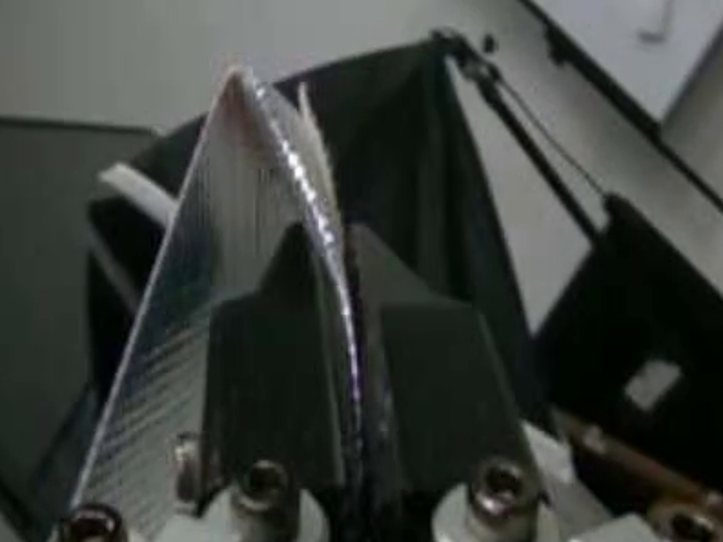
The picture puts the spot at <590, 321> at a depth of 2.67 m.
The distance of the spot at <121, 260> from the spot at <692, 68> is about 1.75 m.
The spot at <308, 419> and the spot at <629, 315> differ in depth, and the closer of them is the spot at <308, 419>.
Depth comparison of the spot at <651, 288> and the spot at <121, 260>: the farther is the spot at <651, 288>.
